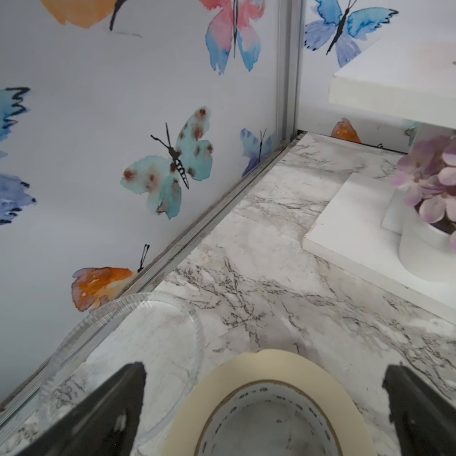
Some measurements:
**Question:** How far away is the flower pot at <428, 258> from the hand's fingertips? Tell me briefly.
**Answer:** 185 millimeters in a straight line.

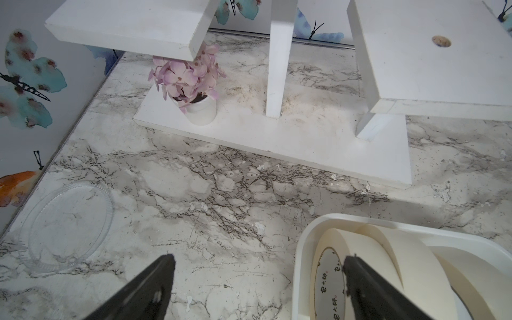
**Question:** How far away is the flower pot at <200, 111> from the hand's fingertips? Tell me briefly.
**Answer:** 229 millimeters in a straight line.

